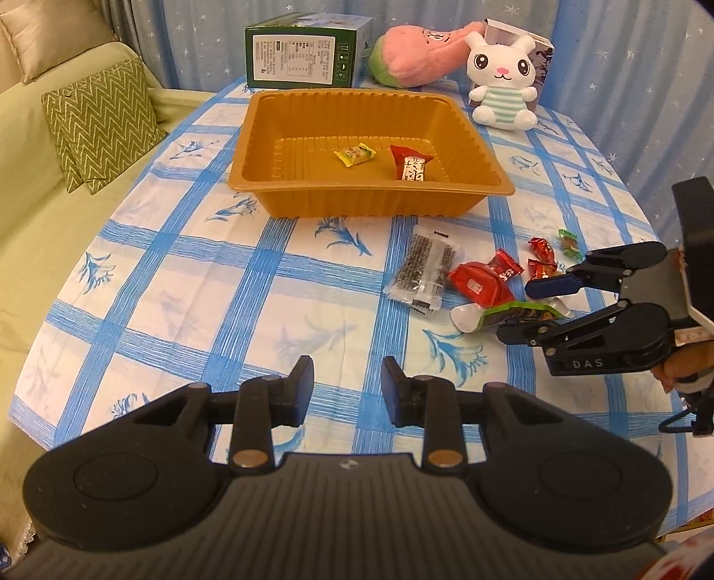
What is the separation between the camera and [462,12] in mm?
598

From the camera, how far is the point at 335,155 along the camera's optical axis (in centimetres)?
39.8

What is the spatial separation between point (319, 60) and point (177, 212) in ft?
1.216

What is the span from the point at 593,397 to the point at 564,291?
0.348 ft

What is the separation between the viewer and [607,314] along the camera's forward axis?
17.1 centimetres

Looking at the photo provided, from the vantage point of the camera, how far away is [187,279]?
0.911 ft

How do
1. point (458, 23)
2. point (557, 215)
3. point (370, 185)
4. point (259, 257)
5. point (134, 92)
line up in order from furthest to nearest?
point (134, 92) → point (458, 23) → point (557, 215) → point (259, 257) → point (370, 185)

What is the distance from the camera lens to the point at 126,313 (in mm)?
250

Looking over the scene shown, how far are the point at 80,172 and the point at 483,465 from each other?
124.2 cm

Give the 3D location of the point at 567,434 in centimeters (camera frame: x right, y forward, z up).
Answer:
(5.0, 5.9, -3.5)

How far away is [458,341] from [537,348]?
0.080 metres

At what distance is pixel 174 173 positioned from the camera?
367 millimetres

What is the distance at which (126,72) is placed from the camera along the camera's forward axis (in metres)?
0.784

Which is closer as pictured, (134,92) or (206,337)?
(206,337)

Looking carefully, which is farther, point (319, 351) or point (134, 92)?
point (134, 92)

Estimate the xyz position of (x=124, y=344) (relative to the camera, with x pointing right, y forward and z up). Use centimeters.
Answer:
(-19.0, 23.3, -5.3)

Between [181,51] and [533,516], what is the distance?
1.453m

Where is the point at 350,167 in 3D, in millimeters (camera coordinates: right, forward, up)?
(2, 385, 138)

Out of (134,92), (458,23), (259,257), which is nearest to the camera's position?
(259,257)

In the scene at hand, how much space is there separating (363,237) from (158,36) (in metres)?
1.309

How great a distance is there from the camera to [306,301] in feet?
0.903

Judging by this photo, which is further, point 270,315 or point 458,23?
point 458,23

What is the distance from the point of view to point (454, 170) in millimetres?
379
